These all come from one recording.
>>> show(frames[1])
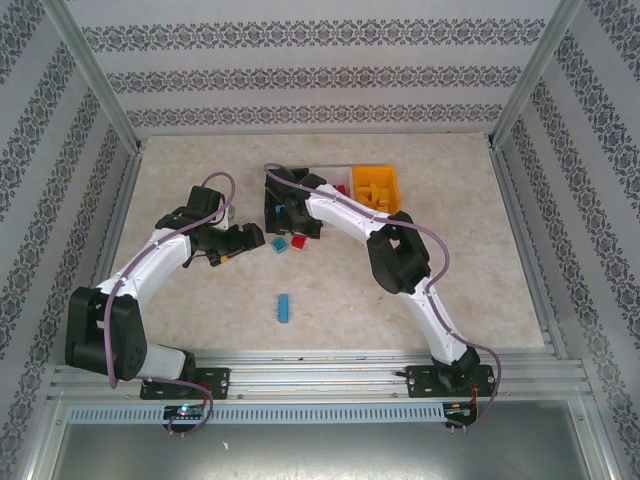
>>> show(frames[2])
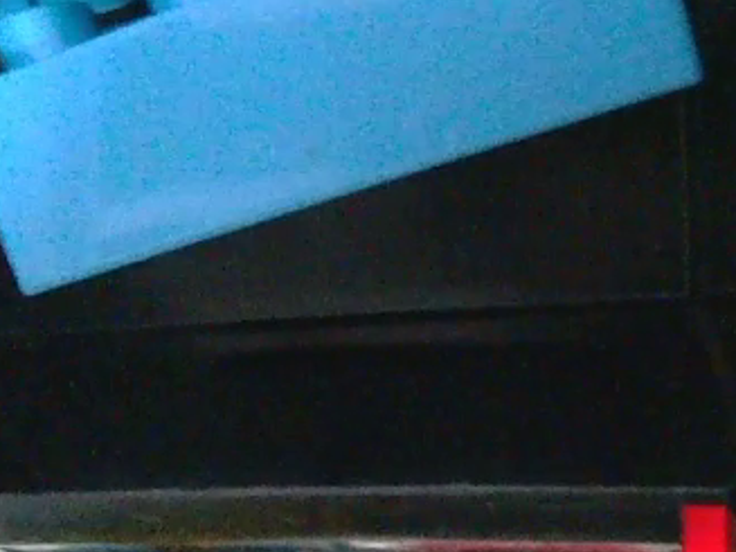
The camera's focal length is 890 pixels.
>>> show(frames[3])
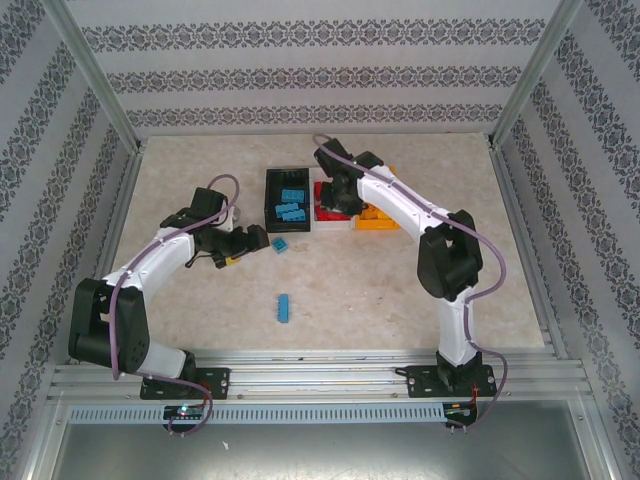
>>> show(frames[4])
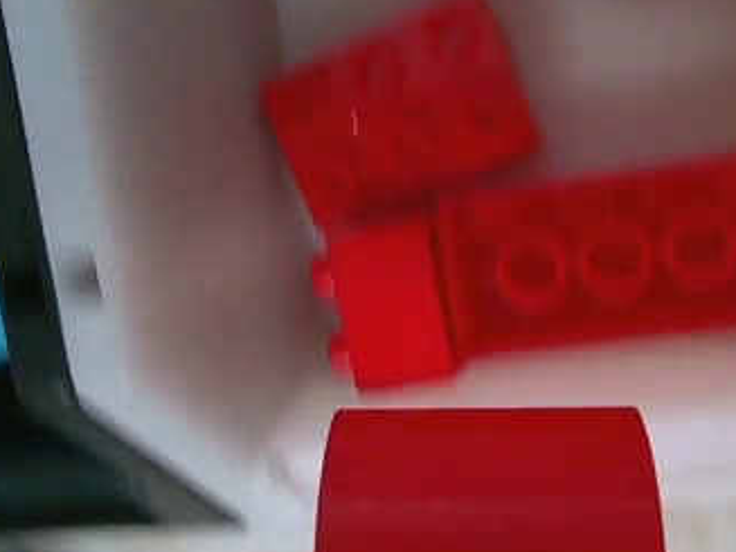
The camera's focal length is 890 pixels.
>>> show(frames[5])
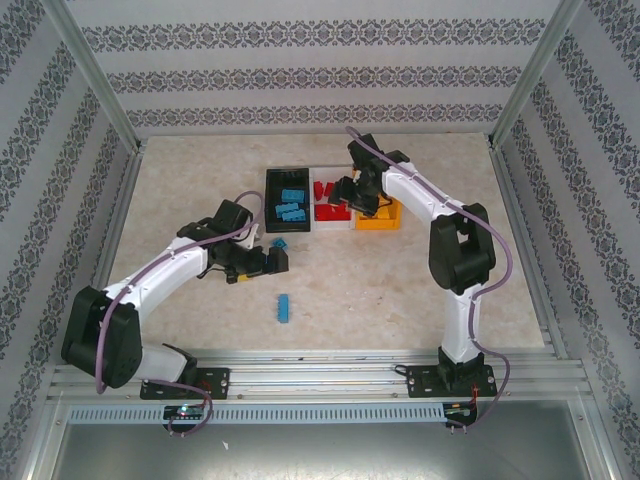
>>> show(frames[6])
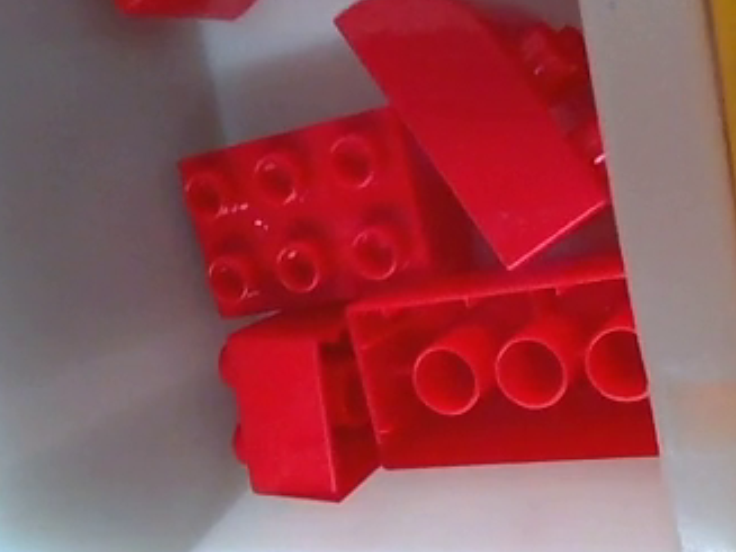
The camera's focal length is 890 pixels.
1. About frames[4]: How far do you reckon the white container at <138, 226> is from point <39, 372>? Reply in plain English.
Looks like 26 millimetres.
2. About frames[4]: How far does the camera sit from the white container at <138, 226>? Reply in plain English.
I'd estimate 138 millimetres.
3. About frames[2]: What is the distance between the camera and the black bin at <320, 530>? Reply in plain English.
Roughly 74 millimetres from the viewpoint.
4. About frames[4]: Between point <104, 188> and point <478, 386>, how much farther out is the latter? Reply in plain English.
About 33 millimetres further away.
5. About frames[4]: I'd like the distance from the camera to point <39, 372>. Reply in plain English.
About 135 millimetres from the camera.
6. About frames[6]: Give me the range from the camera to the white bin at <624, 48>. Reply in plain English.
The camera is 76 millimetres from the white bin at <624, 48>.
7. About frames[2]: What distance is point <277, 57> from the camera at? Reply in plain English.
75 millimetres.
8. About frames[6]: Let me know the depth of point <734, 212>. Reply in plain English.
It's about 75 millimetres away.
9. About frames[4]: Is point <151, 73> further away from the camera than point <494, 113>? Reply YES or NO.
NO
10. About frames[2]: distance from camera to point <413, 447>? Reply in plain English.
It's 79 millimetres away.
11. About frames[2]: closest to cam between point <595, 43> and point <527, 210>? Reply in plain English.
The closer one is point <595, 43>.
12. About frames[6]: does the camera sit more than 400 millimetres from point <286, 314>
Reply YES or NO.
NO
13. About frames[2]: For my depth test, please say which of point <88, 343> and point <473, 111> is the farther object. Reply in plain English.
I think point <88, 343>.
